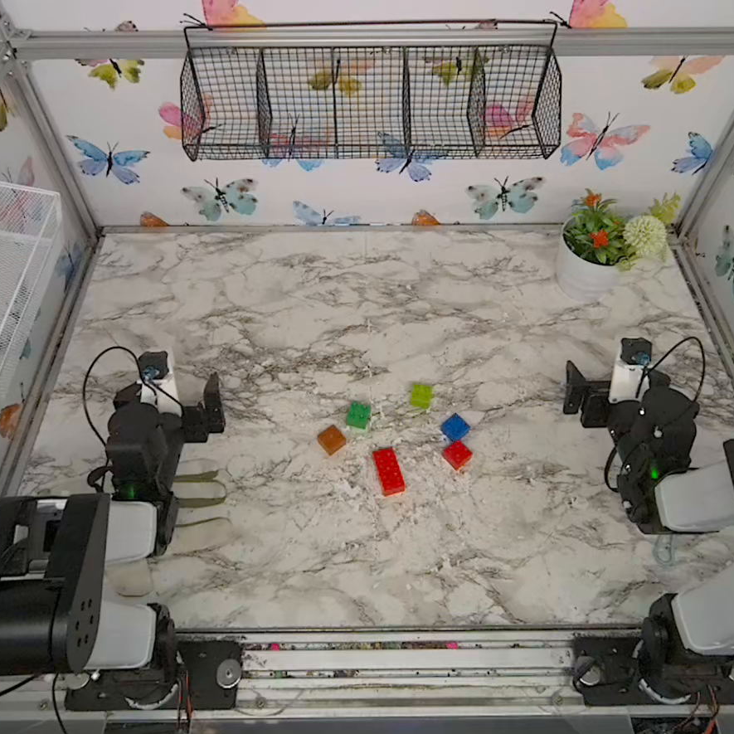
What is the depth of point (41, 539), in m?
0.501
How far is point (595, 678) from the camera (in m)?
0.747
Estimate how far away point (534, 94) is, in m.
1.000
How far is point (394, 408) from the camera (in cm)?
98.6
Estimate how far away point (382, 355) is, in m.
1.053
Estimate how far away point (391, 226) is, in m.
1.270
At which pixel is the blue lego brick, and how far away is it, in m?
(453, 426), 0.952 m
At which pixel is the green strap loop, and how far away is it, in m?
(196, 477), 0.910 m
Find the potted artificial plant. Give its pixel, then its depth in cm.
(596, 244), 100.4 cm
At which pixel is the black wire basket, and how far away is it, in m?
(444, 85), 1.004 m
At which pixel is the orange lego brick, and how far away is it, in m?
(330, 439), 0.937 m
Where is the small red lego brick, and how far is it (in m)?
(457, 453), 0.922 m
